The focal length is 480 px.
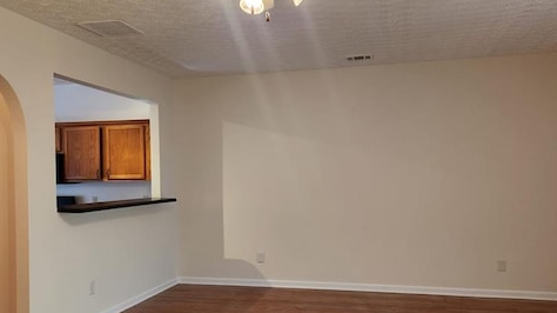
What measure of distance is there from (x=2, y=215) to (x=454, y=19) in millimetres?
3616

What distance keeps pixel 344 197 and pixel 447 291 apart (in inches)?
55.7

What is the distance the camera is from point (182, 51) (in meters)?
4.36

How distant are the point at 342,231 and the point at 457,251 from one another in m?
1.18

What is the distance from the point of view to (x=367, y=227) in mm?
5065

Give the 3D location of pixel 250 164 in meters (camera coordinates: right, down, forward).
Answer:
(-0.31, 0.09, 5.38)

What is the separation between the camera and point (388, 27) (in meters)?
3.74

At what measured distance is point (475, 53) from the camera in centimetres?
462

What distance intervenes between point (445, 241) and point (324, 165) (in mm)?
1475

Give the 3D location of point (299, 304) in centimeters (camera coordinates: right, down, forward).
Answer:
(20, 143, 458)

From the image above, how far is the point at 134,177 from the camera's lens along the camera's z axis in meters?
5.90

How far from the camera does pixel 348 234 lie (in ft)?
16.8

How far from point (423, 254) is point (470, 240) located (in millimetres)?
484

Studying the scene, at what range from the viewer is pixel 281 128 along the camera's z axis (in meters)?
5.31

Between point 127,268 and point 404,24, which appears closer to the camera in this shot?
point 404,24

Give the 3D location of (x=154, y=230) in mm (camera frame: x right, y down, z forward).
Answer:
(-1326, 787, 5074)

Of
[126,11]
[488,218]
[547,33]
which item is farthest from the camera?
[488,218]

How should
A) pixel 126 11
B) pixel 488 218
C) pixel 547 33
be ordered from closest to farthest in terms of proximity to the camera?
pixel 126 11
pixel 547 33
pixel 488 218

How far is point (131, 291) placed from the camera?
4.61 m

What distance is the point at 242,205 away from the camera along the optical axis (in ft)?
17.7

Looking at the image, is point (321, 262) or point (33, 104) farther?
point (321, 262)

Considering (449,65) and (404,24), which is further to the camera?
(449,65)

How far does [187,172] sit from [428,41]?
297cm
